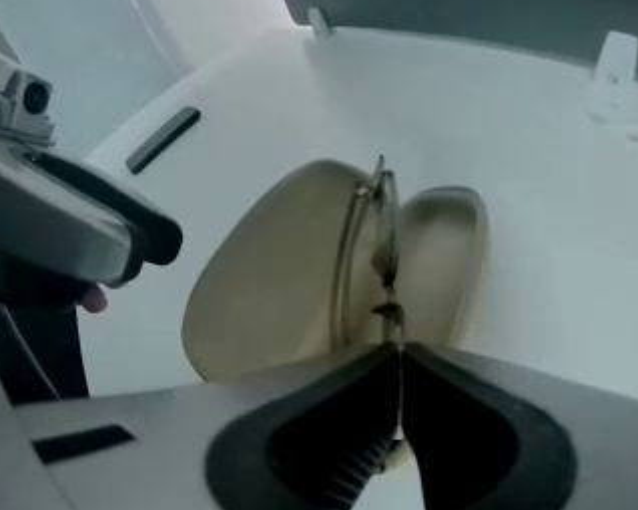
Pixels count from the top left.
Point (494, 189) is at a depth of 196 mm.
When point (257, 169) and point (504, 266) are compared by camera distance, the farther is point (257, 169).
In terms of distance to the camera, between point (259, 23) and point (149, 25) the larger belongs to point (259, 23).
Between point (165, 336) and point (283, 99), the one that lies farther from the camera is point (283, 99).
